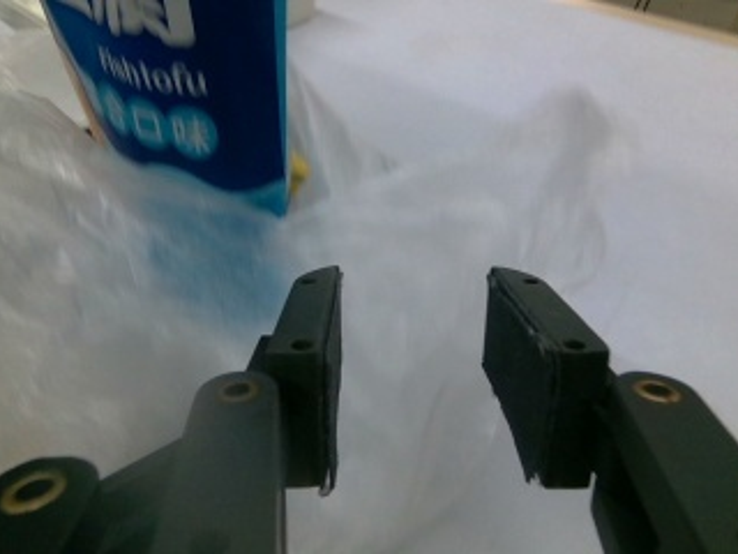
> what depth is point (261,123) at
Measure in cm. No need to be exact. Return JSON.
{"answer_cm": 14}
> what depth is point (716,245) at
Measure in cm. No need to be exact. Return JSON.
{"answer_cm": 24}
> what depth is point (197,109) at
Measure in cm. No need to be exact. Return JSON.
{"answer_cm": 14}
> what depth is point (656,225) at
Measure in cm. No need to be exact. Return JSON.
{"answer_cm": 25}
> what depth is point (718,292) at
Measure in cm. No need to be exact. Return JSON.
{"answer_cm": 22}
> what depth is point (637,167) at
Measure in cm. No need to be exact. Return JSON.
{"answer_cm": 29}
